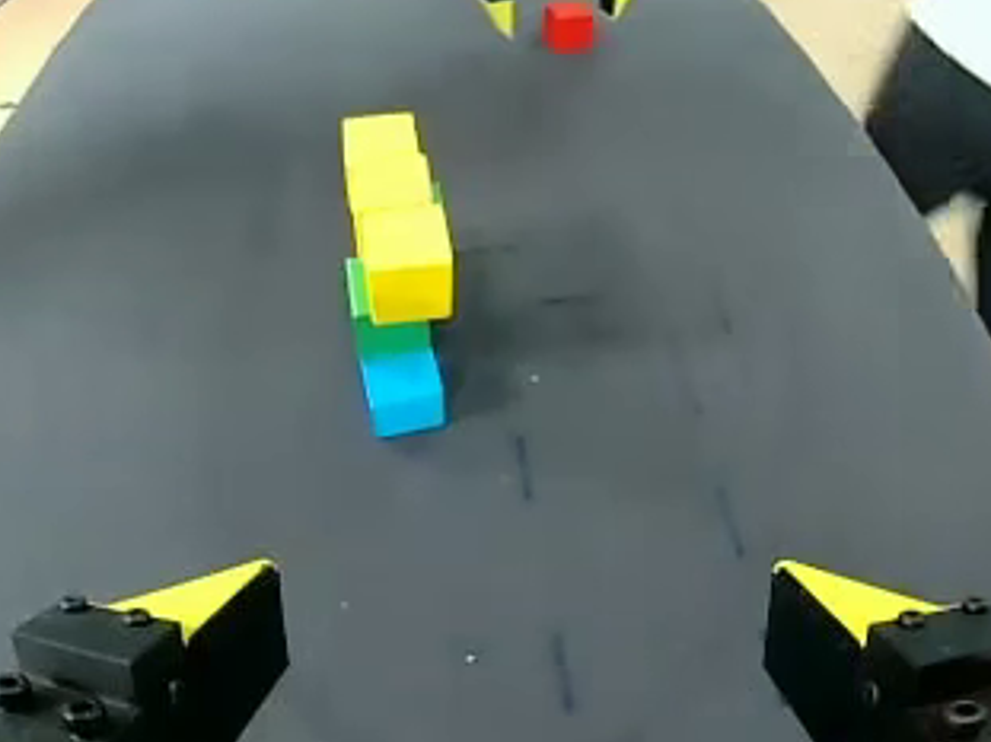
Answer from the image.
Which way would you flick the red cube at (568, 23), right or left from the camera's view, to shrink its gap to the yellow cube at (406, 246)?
Left
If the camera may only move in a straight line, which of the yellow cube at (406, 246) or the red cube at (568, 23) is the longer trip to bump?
The red cube
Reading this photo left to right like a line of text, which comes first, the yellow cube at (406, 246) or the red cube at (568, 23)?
The yellow cube
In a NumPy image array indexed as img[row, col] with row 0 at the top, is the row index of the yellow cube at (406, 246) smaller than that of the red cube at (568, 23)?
No
